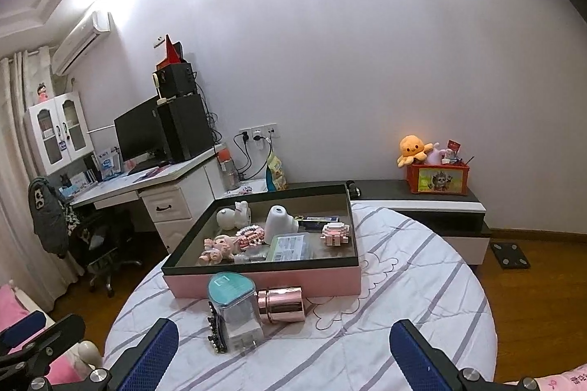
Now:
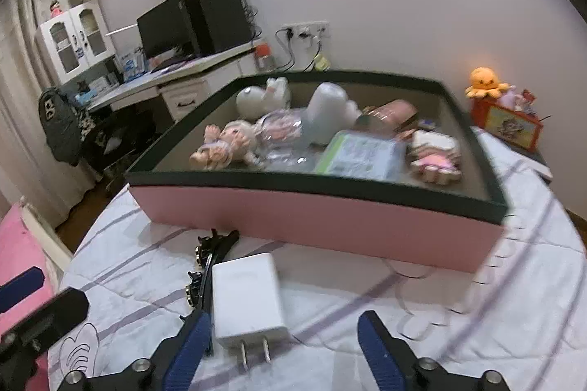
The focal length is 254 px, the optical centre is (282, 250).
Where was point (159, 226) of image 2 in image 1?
[182, 299]
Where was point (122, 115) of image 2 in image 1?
[103, 213]
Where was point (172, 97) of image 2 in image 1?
[150, 201]
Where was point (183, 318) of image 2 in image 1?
[210, 338]
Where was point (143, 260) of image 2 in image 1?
[177, 317]
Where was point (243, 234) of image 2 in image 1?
hidden
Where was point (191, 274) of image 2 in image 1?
[209, 318]
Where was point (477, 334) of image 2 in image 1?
[359, 321]
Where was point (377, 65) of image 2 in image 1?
[320, 157]
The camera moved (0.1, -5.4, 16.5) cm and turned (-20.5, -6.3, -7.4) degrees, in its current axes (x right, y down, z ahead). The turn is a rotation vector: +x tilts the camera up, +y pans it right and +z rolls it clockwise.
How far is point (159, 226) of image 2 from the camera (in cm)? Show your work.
Same point in image 1: (182, 299)
Lens distortion: too large to triangulate
Depth ~ 21.1 cm
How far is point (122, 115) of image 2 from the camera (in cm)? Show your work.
Same point in image 1: (103, 213)
Lens distortion: too large to triangulate
Depth ~ 130.5 cm
